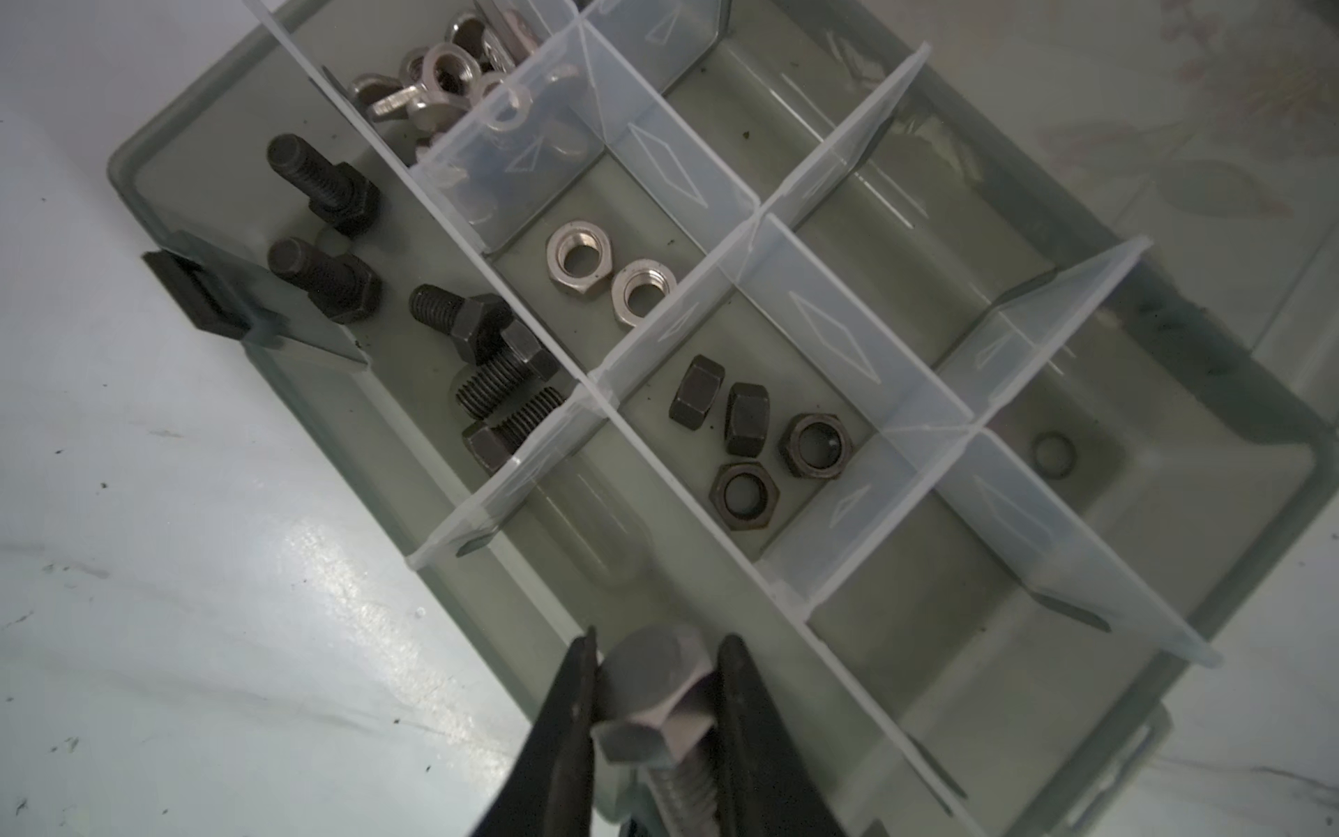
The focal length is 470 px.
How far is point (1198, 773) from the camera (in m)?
0.155
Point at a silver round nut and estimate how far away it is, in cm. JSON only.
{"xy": [579, 234], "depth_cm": 16.9}
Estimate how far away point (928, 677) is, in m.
0.158
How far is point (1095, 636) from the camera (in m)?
0.133
